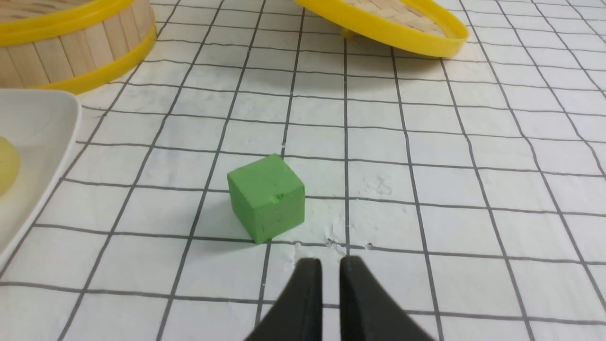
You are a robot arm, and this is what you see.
(1) Please give distance of pixel x=472, y=141 from pixel x=247, y=179. (in centimetres) Use a full sentence.
Solution: distance from pixel x=472, y=141 to pixel x=247, y=179 is roughly 19.1 cm
(2) Between pixel x=247, y=179 and pixel x=216, y=144, which is at greater depth? Use a full sentence.
Solution: Out of pixel x=247, y=179 and pixel x=216, y=144, the one further from the camera is pixel x=216, y=144.
(3) Determine whether pixel x=472, y=141 is positioned farther from the camera than pixel x=541, y=256.
Solution: yes
(4) How far into the scene is pixel x=392, y=200, counting from the camera, in centimetres? Use a full sentence.
Solution: The estimated depth of pixel x=392, y=200 from the camera is 29.3 cm.
(5) Of pixel x=67, y=270 and pixel x=463, y=21, which has the smaller depth? Use a full sentence.
Solution: Weighing pixel x=67, y=270 against pixel x=463, y=21 for camera distance, the nearer is pixel x=67, y=270.
(6) How far apart are pixel x=392, y=200 and pixel x=541, y=256 in real space, point to point, in centimetres? Use a full sentence.
Solution: Measured in 3D, the distance from pixel x=392, y=200 to pixel x=541, y=256 is 9.6 cm.
(7) Not the pixel distance, the real one: how far is pixel x=67, y=270 from pixel x=463, y=21, in centimetres? Use a full sentence.
Solution: The vector from pixel x=67, y=270 to pixel x=463, y=21 has a length of 47.1 cm.
